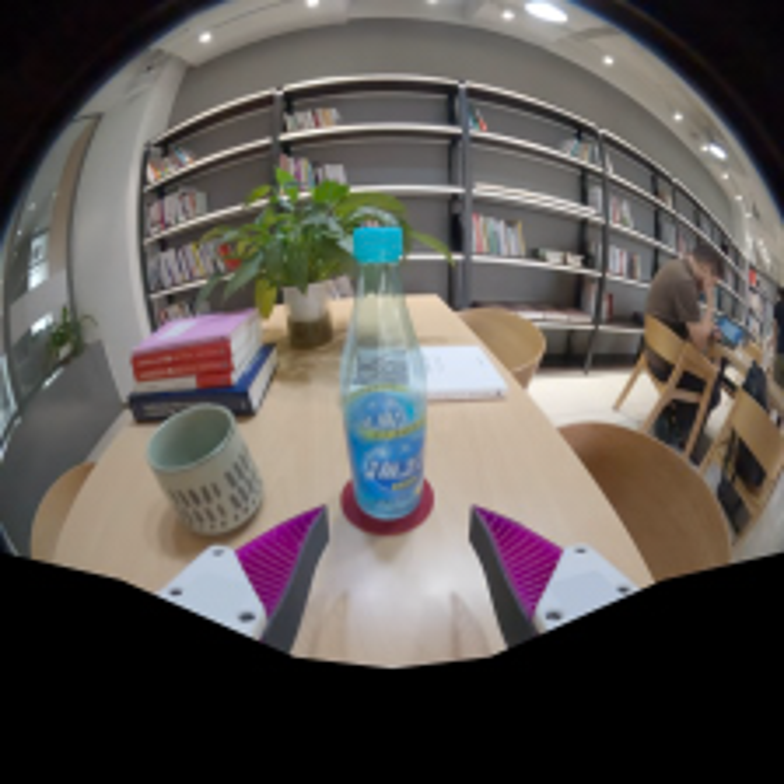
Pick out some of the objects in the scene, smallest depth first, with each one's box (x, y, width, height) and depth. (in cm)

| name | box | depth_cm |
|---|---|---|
| clear plastic bottle | [340, 228, 87, 294] | 18.4 |
| ceramic cup | [147, 402, 115, 134] | 19.1 |
| red round coaster | [340, 480, 94, 56] | 26.4 |
| red book | [133, 308, 126, 60] | 36.0 |
| blue book | [130, 343, 146, 81] | 38.0 |
| green potted plant | [203, 168, 249, 178] | 44.9 |
| white notebook | [420, 346, 88, 53] | 46.5 |
| wooden chair | [458, 308, 88, 80] | 87.8 |

